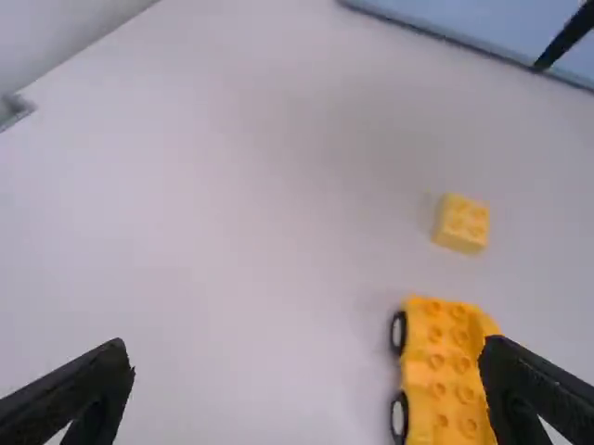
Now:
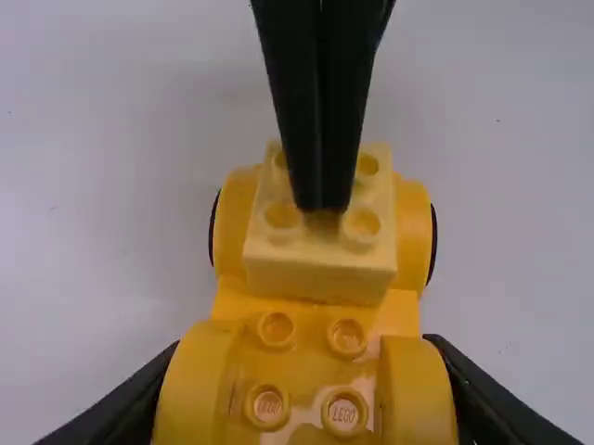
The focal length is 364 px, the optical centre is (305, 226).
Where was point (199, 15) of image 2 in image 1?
[401, 140]
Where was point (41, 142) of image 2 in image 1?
[309, 200]
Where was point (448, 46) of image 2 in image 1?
[545, 221]
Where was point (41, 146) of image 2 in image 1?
[309, 203]
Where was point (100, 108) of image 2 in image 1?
[340, 189]
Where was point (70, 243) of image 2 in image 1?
[320, 264]
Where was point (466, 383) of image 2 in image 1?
on the gripper
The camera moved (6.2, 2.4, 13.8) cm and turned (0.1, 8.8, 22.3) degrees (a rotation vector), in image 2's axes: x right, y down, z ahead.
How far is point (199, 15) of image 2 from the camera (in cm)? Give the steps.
In image 1: (401, 140)
Lens distortion: small
With the camera's turn undone = (401, 140) rotated by (-0.1, -8.8, -22.3) degrees = (306, 124)
Disparity in y = 124 - 15 = 109 px
Pixels from centre = 124 - 226 = -102 px
Depth = (focal length · move down - pixels from centre · move ahead) / disparity = (364 · 2.4 - (-102) · 13.8) / 109 = (873.6 - (-1407.6)) / 109 = 2281.2 / 109 = 20.9 cm
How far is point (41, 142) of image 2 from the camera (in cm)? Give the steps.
In image 1: (309, 200)
Lens distortion: small
With the camera's turn undone = (309, 200) rotated by (-0.1, -8.8, -22.3) degrees = (244, 212)
Disparity in x = 244 - 41 = 203 px
Pixels from centre = 244 - 305 = -61 px
Depth = (focal length · move right - pixels from centre · move ahead) / disparity = (364 · 6.2 - (-61) · 13.8) / 203 = (2256.8 - (-841.8)) / 203 = 3098.6 / 203 = 15.3 cm
